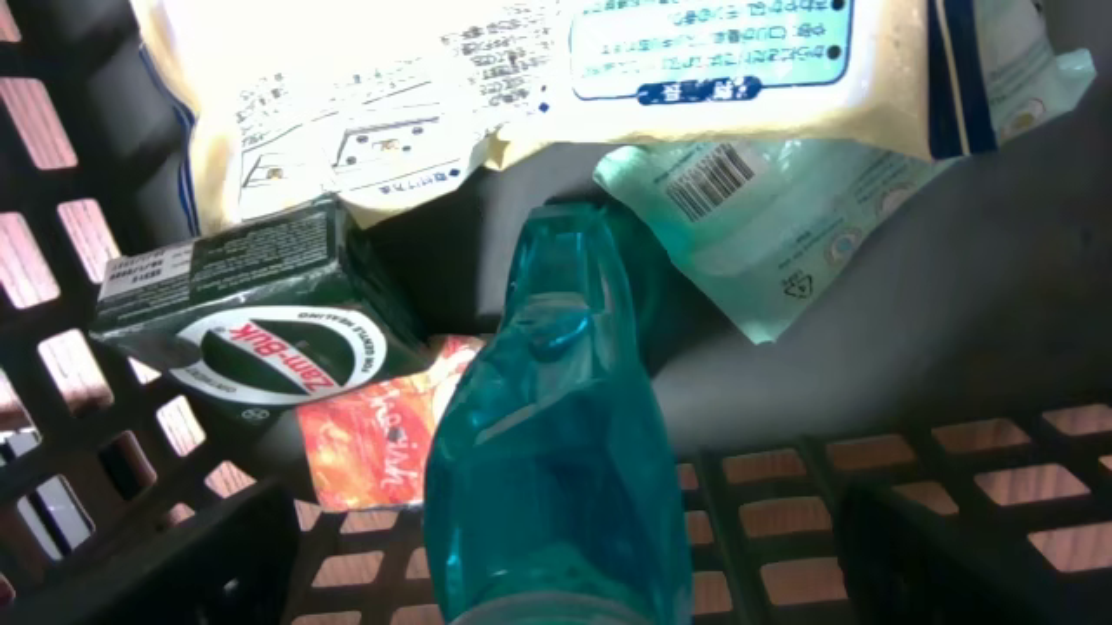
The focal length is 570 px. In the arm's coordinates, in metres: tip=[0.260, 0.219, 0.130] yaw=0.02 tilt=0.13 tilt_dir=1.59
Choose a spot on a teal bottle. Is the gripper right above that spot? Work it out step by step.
Teal bottle: pixel (553, 509)
Going straight down, the gripper lands at: (558, 312)
Gap right in the image ≈ 0.000 m
Gap up in the image ≈ 0.016 m (as if seen from straight overhead; perspective puts the point's pixel below the landing spot)
Image right, in the arm's axes = (cos(yaw), sin(yaw)) = (cos(0.02), sin(0.02)) = (1.000, 0.020)
Image up, in the arm's axes = (-sin(yaw), cos(yaw)) = (-0.020, 1.000)
Move = gap right × image right + gap up × image up = 0.000 × (1.000, 0.020) + 0.016 × (-0.020, 1.000) = (0.000, 0.016) m
Target = tip + move = (0.260, 0.219) + (0.000, 0.016) = (0.260, 0.235) m
Length of the move = √(0.000² + 0.016²) = 0.016 m
Lined up (within 0.02 m)? 0.016 < 0.02, so yes
